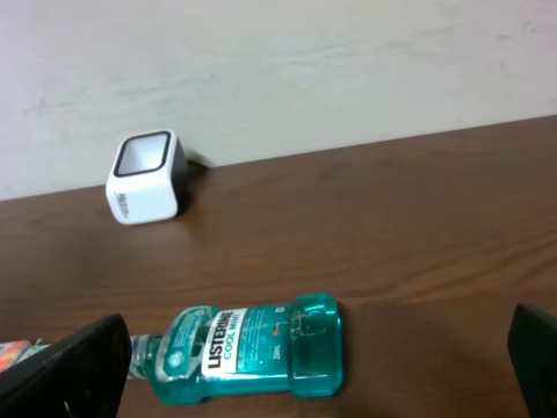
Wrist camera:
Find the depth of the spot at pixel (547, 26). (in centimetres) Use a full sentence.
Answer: From the look of it, the spot at pixel (547, 26) is 47.3 centimeters from the camera.
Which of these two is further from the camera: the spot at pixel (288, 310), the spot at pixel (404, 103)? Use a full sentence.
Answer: Depth comparison of the spot at pixel (288, 310) and the spot at pixel (404, 103): the farther is the spot at pixel (404, 103).
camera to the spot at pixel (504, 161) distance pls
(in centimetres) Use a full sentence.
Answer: The z-distance from the camera to the spot at pixel (504, 161) is 45.7 centimeters.
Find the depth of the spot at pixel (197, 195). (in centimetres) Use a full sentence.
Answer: The spot at pixel (197, 195) appears at a camera distance of 55.6 centimeters.
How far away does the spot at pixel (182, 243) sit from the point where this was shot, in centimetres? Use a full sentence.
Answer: The distance from the camera to the spot at pixel (182, 243) is 45.8 centimeters.
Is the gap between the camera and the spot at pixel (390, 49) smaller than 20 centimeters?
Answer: nope
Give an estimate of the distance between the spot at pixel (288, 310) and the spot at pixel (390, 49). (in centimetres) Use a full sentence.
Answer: The spot at pixel (288, 310) and the spot at pixel (390, 49) are 40.4 centimeters apart.
